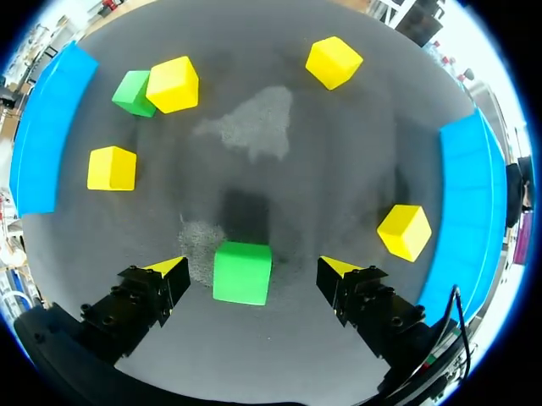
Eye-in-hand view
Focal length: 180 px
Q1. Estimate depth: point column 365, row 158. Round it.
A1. 11 centimeters

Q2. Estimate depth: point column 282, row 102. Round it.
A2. 11 centimeters

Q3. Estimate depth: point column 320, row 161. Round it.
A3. 11 centimeters

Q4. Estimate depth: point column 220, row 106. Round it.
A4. 11 centimeters

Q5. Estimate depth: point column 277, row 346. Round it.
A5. 11 centimeters

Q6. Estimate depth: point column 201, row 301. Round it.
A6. 11 centimeters

